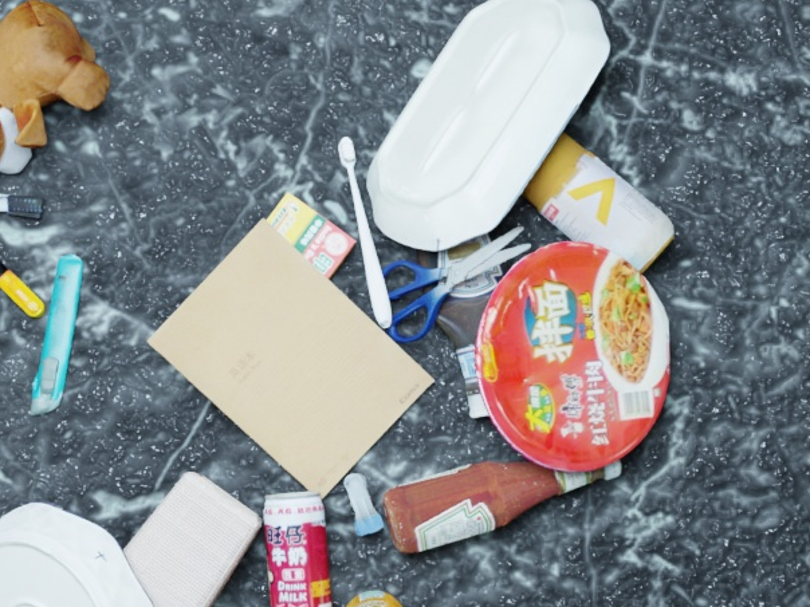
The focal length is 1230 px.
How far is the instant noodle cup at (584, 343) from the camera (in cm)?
105.0
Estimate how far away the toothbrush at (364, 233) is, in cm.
110.1
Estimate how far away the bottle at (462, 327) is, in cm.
108.9
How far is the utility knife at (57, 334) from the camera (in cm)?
111.8
